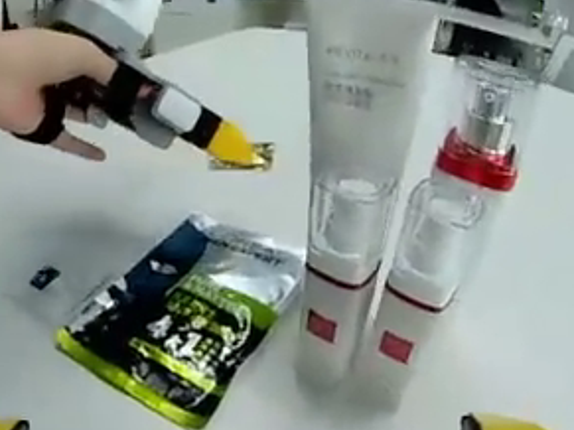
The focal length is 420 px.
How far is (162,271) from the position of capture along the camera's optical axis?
0.284 meters

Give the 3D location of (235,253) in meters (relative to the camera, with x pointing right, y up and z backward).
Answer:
(-0.038, -0.028, -0.306)

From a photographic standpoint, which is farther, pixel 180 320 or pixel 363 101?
pixel 180 320

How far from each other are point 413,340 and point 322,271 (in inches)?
2.02

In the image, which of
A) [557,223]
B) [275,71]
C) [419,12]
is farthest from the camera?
[275,71]

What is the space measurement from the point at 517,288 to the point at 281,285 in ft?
0.609

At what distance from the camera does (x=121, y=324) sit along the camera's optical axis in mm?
241

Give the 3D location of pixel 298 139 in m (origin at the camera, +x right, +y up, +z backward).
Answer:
(0.015, 0.090, -0.489)

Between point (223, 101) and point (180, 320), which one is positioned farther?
point (223, 101)

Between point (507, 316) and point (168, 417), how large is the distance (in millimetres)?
235

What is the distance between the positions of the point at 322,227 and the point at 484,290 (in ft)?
0.606

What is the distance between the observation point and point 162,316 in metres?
0.248

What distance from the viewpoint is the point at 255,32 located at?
1.127m

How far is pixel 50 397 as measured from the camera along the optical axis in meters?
0.196

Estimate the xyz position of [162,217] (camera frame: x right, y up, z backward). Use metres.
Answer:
(-0.107, -0.002, -0.349)

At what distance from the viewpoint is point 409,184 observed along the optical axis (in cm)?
40.9

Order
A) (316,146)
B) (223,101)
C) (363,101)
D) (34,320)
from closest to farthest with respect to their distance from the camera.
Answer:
(363,101) < (316,146) < (34,320) < (223,101)

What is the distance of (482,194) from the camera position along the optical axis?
0.168 meters

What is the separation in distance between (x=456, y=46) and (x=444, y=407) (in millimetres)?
2997

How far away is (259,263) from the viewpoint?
29.7 centimetres

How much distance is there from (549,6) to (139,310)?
21.736 ft

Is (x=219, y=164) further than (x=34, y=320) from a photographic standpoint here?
Yes

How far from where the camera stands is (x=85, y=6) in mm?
224
